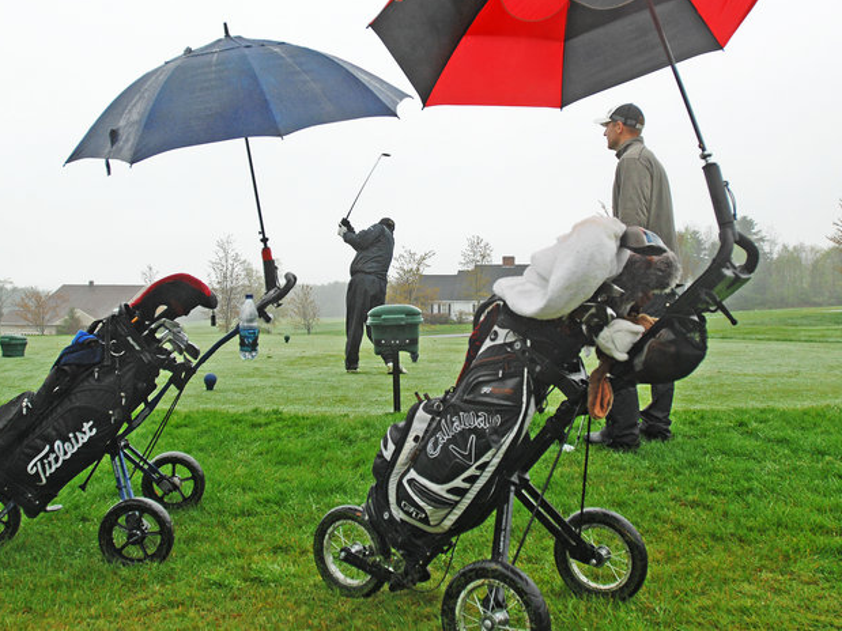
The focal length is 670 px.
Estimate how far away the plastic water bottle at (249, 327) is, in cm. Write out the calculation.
Opposite edges: (247, 294), (249, 359)
True size ≈ 33.9 cm
Size in the image = √((249 - 247)² + (359 - 294)²) = 65 px
Depth = focal length · true size / size in the image = 670 · 33.9 / 65 = 349.4 cm
